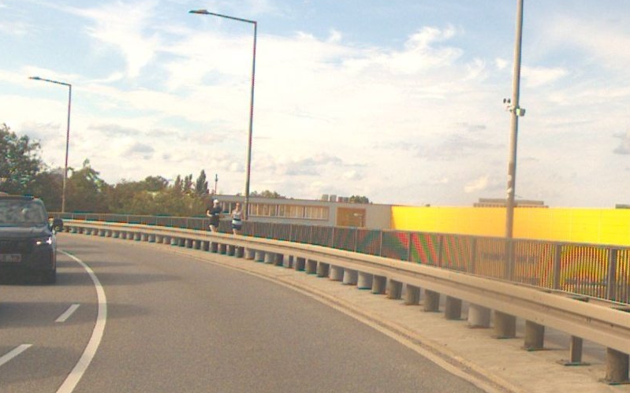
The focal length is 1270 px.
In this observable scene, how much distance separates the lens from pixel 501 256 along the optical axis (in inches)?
967

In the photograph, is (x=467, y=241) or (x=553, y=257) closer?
(x=553, y=257)

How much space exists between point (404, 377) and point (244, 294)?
11360 mm

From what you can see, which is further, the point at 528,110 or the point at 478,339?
the point at 528,110

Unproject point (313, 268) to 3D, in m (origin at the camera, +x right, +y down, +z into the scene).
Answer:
(-0.04, 1.57, 29.04)

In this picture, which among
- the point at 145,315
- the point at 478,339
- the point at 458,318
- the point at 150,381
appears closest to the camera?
the point at 150,381

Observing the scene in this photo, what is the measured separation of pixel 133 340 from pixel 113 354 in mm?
1350

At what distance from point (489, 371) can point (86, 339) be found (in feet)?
17.8

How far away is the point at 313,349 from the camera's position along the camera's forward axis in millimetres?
14098

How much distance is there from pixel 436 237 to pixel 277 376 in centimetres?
1782

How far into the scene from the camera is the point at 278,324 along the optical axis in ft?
56.6

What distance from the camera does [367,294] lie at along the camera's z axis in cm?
2180

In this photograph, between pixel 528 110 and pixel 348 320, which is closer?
pixel 348 320

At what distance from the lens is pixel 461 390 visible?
35.5 feet

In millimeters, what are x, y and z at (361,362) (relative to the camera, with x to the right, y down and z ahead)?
(475, 1614, 12923)

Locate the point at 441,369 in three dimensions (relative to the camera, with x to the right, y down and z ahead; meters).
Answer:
(1.21, 1.58, 12.12)

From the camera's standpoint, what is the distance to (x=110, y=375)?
462 inches

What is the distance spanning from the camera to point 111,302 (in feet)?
68.6

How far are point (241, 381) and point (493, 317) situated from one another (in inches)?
250

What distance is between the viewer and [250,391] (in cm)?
1067

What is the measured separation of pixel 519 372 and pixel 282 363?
252 cm

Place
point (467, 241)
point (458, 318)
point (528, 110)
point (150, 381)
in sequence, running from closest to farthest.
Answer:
point (150, 381) → point (458, 318) → point (528, 110) → point (467, 241)

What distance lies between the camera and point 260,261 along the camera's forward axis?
34488 mm
